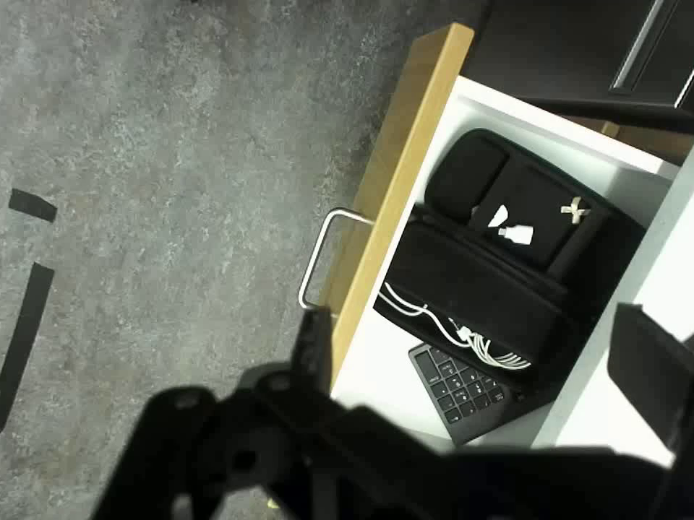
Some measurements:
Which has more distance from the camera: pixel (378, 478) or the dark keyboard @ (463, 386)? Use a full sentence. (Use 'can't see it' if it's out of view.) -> From the camera's viewpoint, the farther of the dark keyboard @ (463, 386) and pixel (378, 478) is the dark keyboard @ (463, 386).
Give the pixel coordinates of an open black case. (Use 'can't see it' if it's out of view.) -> (473, 277)
